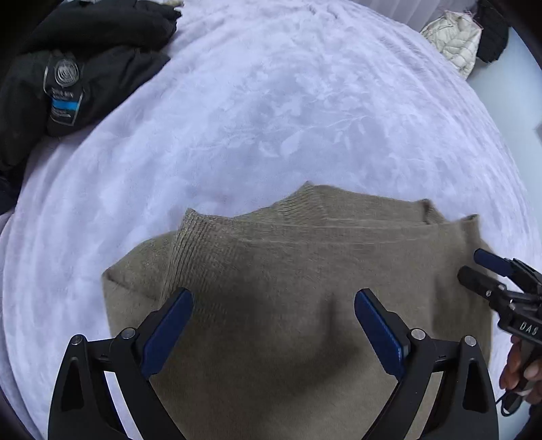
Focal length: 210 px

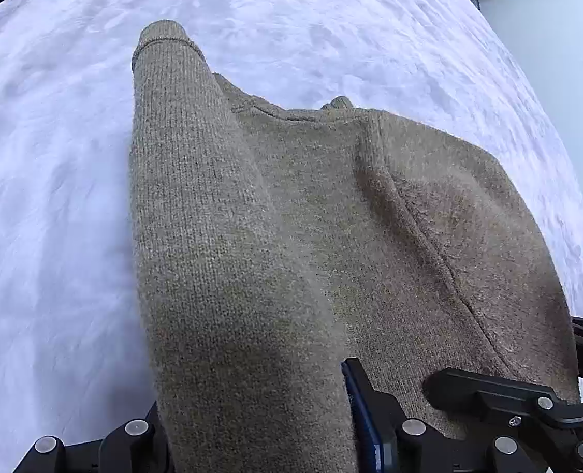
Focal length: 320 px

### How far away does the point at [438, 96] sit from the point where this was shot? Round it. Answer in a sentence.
The point at [438, 96] has a depth from the camera of 33 cm.

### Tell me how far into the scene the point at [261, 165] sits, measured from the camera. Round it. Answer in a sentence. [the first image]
The range from the camera to the point at [261, 165] is 17 cm.

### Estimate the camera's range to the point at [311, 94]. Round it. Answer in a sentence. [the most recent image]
The distance from the camera to the point at [311, 94] is 26 cm.

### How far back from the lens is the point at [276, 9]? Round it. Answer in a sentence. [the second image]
The distance from the camera to the point at [276, 9] is 29 cm.

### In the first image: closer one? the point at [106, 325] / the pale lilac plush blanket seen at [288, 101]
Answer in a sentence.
Out of the point at [106, 325] and the pale lilac plush blanket seen at [288, 101], closest to the camera is the point at [106, 325].

